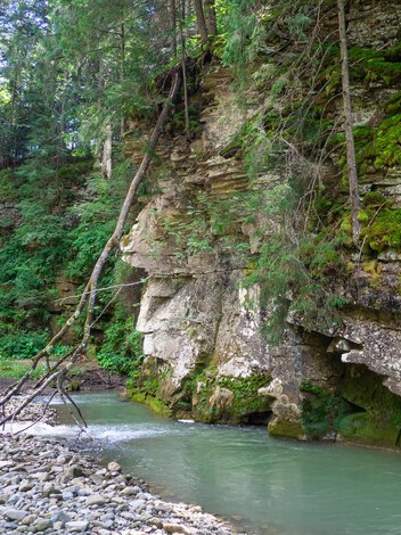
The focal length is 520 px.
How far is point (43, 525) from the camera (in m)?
4.740
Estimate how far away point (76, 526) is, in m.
4.820
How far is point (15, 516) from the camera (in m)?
4.971
